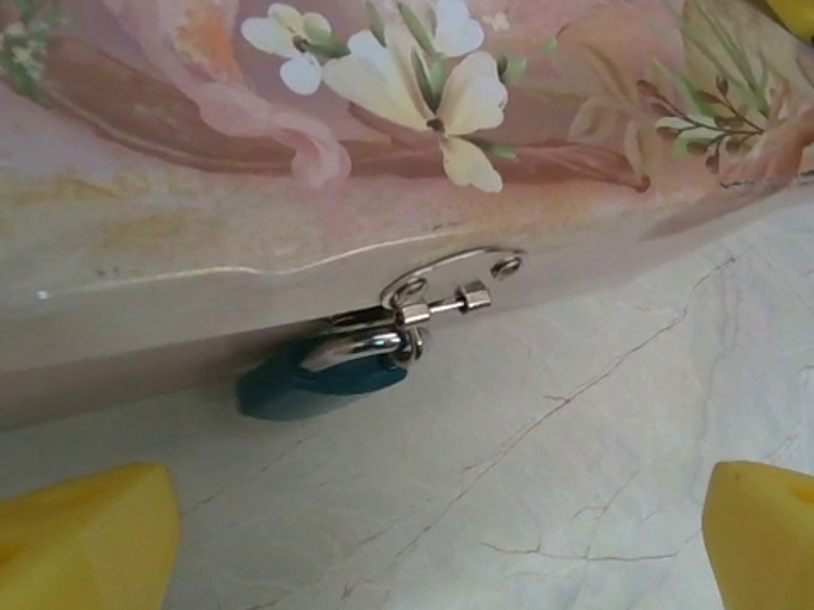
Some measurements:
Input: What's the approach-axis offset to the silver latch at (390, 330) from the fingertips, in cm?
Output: roughly 1.7 centimeters
